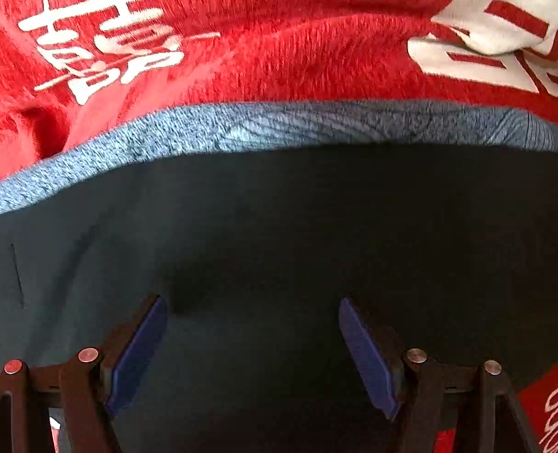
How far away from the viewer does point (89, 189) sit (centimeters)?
Approximately 15.6 centimeters.
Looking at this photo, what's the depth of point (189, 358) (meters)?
Approximately 0.120 meters.
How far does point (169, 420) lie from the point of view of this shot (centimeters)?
Approximately 11.0 centimeters.
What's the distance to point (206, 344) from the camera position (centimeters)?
Approximately 12.2 centimeters.
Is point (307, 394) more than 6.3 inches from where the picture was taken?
No.
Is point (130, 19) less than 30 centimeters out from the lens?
Yes.
